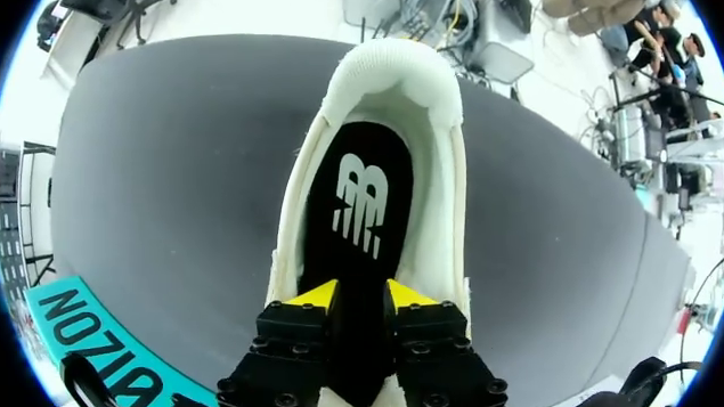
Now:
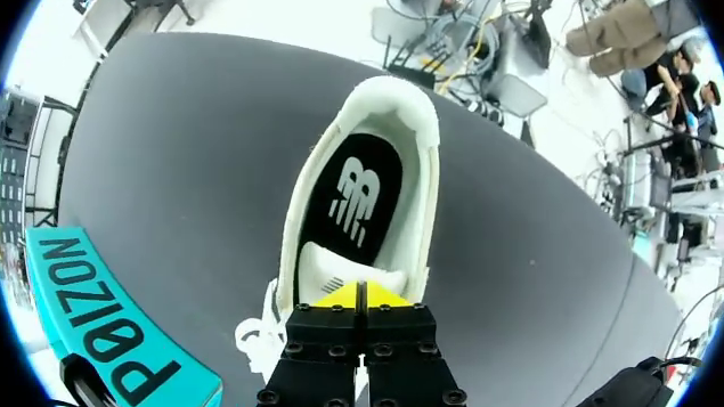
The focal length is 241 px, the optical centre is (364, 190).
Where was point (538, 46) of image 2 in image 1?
[517, 11]
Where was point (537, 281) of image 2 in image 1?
[559, 257]
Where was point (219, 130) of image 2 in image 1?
[193, 145]
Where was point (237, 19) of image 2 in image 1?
[205, 25]
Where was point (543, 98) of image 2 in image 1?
[529, 62]
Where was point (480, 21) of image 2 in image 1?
out of view
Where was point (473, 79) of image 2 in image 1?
[455, 50]
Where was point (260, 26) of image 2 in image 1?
[229, 28]
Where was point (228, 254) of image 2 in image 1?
[227, 282]
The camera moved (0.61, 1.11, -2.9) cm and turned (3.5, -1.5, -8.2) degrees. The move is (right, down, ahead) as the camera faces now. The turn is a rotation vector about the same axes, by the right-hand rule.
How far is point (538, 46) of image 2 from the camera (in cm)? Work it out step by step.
In image 1: (517, 11)
Lens distortion: too large to triangulate
Estimated depth: about 64.4 cm
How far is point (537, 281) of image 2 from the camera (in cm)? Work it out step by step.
In image 1: (559, 257)
Lens distortion: too large to triangulate
Estimated depth: about 20.7 cm
